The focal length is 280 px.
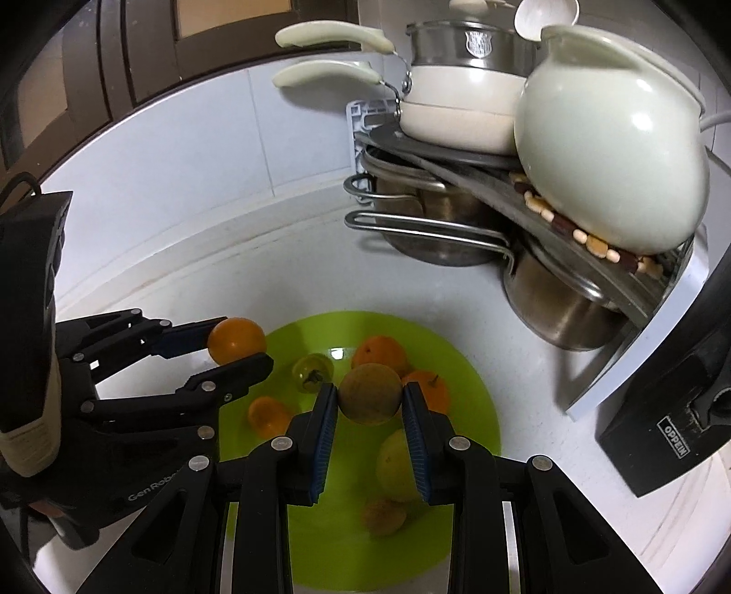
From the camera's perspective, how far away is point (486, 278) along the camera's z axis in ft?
0.986

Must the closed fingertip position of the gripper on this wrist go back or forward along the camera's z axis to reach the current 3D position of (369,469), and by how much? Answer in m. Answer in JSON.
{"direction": "forward", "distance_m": 0.044}

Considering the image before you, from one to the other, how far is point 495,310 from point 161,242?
449 mm

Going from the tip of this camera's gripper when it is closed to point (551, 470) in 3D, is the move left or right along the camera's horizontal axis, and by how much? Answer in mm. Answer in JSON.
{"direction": "right", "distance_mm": 50}

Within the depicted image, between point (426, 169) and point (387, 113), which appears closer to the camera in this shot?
point (426, 169)

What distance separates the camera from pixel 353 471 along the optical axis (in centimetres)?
17.3

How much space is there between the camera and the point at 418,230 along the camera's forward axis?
0.813 feet

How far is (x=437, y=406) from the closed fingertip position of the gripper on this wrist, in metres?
0.063

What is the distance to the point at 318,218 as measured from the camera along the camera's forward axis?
16.02 inches

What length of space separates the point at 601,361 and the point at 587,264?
0.161m

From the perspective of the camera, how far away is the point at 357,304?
0.934 feet

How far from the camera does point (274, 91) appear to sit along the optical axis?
0.262 meters

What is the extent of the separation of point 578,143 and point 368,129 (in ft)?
0.962

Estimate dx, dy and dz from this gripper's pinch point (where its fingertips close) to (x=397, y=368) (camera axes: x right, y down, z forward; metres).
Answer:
(0.018, 0.002, 0.064)

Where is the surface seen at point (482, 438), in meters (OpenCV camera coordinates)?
(0.077, 0.085, 0.169)

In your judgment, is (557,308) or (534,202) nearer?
(534,202)

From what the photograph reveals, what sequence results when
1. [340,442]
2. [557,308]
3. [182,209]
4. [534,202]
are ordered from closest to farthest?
[534,202] < [340,442] < [557,308] < [182,209]

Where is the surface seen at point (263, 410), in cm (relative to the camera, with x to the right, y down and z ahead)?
(-7.4, 6.7, 17.8)

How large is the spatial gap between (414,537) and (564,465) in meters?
0.130

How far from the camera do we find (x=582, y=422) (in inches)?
7.02

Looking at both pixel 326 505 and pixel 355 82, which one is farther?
pixel 355 82

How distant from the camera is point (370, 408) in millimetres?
108

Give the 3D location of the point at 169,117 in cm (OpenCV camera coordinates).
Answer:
(-25.1, -24.7, 21.8)

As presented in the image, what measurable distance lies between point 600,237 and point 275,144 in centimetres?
37.9

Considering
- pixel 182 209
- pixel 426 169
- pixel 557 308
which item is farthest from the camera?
pixel 182 209

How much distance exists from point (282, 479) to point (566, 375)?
0.253m

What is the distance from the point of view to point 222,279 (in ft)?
1.073
